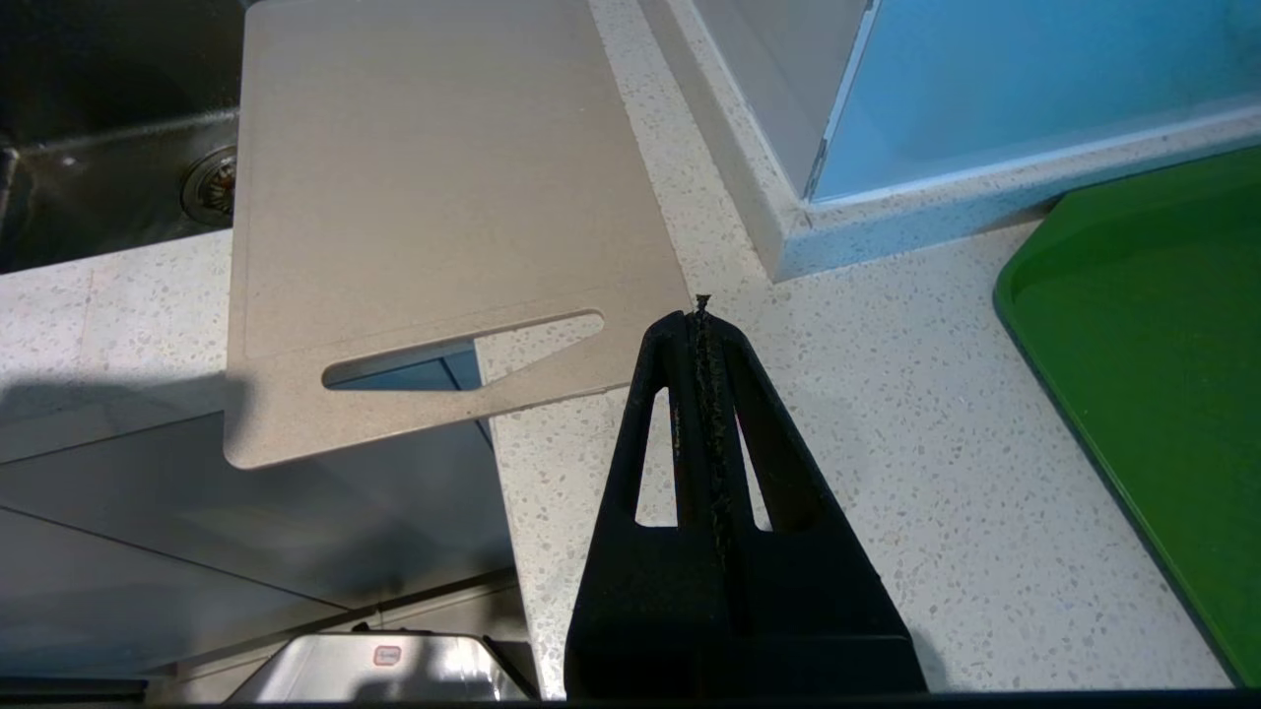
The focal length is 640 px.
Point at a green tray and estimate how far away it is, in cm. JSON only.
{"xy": [1127, 293], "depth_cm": 36.8}
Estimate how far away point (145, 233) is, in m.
0.662
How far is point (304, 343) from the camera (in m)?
0.350
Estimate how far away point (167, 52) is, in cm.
66.3
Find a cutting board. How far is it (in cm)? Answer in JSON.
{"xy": [448, 213], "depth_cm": 38.9}
